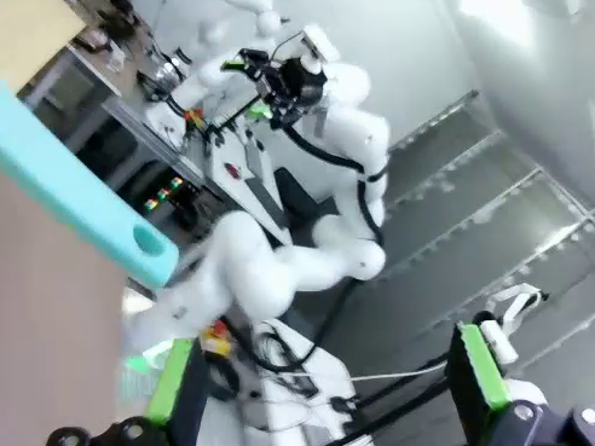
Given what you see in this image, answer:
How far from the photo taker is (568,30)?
6.082 feet

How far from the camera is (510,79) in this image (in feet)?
9.821

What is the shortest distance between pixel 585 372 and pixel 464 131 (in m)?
2.417

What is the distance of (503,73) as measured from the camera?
3035 mm

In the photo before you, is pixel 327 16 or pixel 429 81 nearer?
pixel 327 16

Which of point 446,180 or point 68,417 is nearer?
point 68,417

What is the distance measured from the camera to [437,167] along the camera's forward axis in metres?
3.728

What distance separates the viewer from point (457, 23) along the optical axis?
3272 millimetres

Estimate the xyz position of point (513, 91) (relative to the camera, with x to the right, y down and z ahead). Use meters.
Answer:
(1.692, -1.056, 3.076)

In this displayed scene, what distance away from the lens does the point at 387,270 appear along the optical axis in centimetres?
341.7

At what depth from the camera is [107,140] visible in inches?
94.40

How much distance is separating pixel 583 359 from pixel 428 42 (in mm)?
2813

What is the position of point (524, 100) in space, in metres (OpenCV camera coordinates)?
(1.737, -0.957, 2.987)

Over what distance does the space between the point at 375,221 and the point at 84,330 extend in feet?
2.286

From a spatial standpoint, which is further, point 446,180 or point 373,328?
point 446,180

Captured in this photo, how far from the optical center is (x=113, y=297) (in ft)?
2.654

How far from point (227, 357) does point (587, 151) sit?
260.6 cm

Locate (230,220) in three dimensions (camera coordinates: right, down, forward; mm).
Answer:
(-147, -5, 953)

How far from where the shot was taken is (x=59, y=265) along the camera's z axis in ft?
2.379

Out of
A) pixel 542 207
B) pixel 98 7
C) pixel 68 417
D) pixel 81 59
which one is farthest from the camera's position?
pixel 542 207

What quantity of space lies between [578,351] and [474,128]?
2238 mm

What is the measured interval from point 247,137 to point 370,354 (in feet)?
5.776

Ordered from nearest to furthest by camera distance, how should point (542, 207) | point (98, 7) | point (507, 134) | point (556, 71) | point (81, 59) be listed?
point (81, 59)
point (98, 7)
point (556, 71)
point (542, 207)
point (507, 134)
